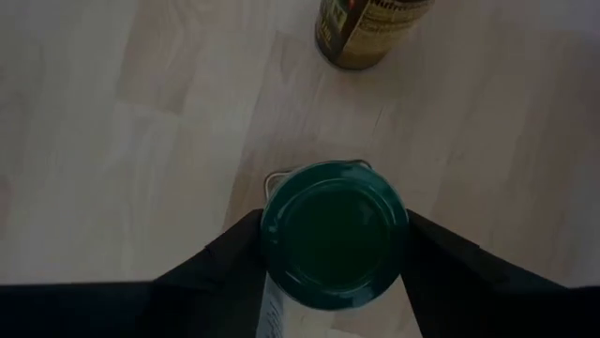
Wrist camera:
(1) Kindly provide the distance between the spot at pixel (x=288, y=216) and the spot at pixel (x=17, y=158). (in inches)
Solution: 7.9 inches
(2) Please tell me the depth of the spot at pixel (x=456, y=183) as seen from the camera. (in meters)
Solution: 0.202 meters
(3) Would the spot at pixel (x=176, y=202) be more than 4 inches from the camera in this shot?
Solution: yes
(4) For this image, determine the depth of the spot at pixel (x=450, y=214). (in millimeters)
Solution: 203 millimeters
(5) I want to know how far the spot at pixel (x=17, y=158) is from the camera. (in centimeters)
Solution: 18.7 centimeters
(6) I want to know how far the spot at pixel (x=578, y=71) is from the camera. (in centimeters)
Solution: 20.4 centimeters
